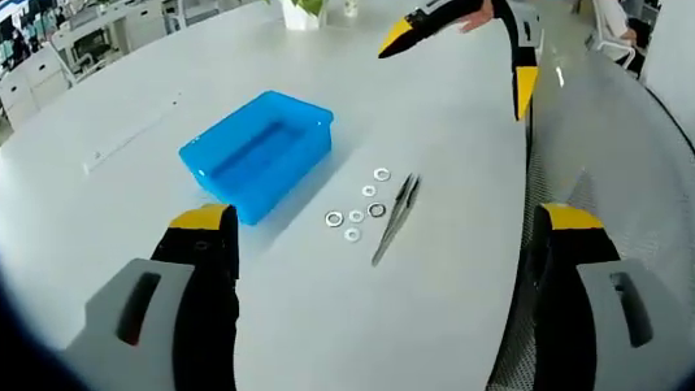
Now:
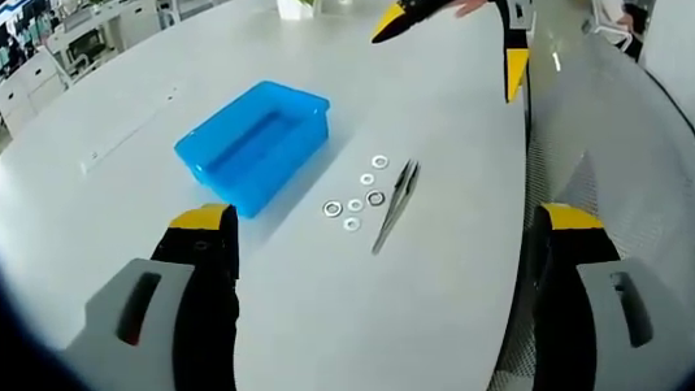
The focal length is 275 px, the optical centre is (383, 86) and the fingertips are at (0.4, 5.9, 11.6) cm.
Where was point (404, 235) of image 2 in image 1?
[404, 246]
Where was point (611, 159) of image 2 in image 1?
[610, 176]
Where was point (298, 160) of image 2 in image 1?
[301, 170]
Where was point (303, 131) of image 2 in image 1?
[307, 142]
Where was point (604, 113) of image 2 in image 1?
[605, 131]
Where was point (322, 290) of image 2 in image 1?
[322, 297]
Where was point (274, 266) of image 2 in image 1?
[276, 273]
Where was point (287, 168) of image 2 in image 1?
[291, 177]
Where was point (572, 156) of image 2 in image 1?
[572, 173]
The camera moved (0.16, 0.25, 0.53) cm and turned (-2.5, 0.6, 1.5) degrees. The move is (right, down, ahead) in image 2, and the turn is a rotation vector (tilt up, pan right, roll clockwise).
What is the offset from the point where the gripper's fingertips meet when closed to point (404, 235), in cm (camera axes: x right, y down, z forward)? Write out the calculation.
Same point in image 1: (404, 246)
Lens distortion: too large to triangulate
Depth ≈ 22.8 cm
Right of the camera ≈ 2.0 cm
Down from the camera ≈ 13.8 cm
Offset = (right, down, depth) − fingertips = (2.0, 13.8, 22.8) − (0.4, 5.9, 11.6) = (1.6, 7.9, 11.2) cm
Between the fingers? no
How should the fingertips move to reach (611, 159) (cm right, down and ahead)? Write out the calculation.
Same point in image 1: (610, 176)
Lens distortion: too large to triangulate
Depth ≈ 19.0 cm
Right of the camera ≈ 22.0 cm
Down from the camera ≈ 7.0 cm
Offset = (right, down, depth) − fingertips = (22.0, 7.0, 19.0) − (0.4, 5.9, 11.6) = (21.6, 1.1, 7.4) cm
Between the fingers? no
